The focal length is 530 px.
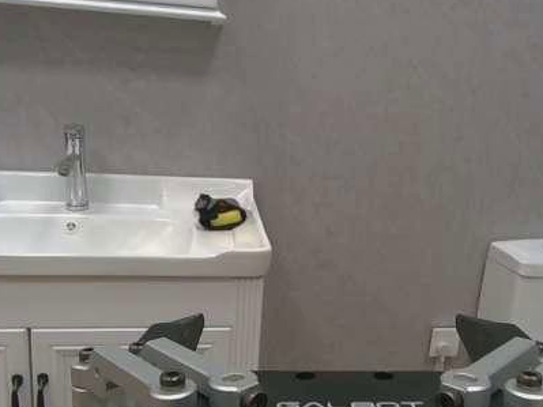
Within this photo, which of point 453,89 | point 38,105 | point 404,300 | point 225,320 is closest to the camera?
point 225,320

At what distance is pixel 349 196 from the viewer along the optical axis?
1.40 m

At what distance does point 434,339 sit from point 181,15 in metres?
1.10

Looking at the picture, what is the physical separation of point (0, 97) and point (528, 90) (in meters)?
1.32

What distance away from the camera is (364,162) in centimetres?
138.1

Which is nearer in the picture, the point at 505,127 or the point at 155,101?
the point at 155,101

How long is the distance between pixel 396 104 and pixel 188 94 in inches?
20.72

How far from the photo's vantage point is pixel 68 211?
1.23m

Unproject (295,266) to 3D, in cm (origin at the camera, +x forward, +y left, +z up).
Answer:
(142.6, -6.8, -16.7)

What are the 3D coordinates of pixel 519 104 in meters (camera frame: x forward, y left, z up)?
(1.394, -0.672, 0.270)

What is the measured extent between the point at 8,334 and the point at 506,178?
124.9 centimetres

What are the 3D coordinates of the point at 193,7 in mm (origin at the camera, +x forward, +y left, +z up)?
(1143, 164, 420)

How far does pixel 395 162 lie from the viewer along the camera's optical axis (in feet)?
4.56

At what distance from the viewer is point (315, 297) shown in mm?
1454

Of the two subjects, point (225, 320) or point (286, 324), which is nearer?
point (225, 320)

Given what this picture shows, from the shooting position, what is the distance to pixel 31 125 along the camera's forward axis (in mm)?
1263

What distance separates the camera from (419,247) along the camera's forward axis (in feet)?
4.78

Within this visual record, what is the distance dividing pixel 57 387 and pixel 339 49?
3.133ft

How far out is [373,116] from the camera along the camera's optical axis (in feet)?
4.45

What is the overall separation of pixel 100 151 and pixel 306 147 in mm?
503

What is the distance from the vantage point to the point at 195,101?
1.29m

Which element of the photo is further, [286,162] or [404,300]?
[404,300]

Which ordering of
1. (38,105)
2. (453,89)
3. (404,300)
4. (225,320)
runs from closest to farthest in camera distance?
(225,320), (38,105), (453,89), (404,300)
